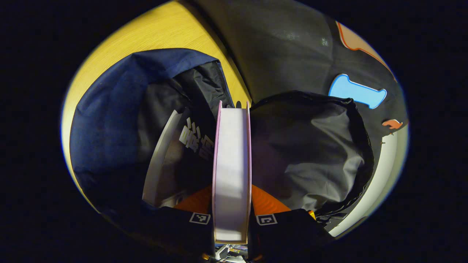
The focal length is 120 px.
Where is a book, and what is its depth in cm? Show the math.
Location: (232, 171)
Edge pixels: (212, 175), (251, 175)
Span in pixels = 251 − 212 = 39 px
True span ≈ 3.3 cm
Depth = focal length × true span ÷ span in pixels = 120 × 3.3 ÷ 39 = 10.2 cm
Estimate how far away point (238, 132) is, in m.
0.116
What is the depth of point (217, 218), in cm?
7.4
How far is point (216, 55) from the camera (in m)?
0.260
